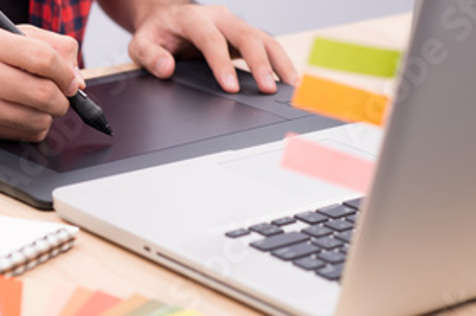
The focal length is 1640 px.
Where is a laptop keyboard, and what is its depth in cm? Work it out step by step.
Pixel: (308, 237)
Edge pixels: (227, 236), (352, 234)
Apparent size = sqrt((352 - 227)^2 + (236 - 234)^2) = 125 px
Physical size ≈ 7.6 cm
Depth = focal length * physical size / apparent size = 1640 * 7.6 / 125 = 99.7 cm
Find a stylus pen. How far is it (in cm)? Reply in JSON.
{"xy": [9, 26], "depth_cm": 124.9}
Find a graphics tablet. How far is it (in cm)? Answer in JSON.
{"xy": [132, 142], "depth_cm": 121.0}
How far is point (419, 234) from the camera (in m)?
0.900
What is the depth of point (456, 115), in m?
0.879
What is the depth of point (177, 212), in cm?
105.7
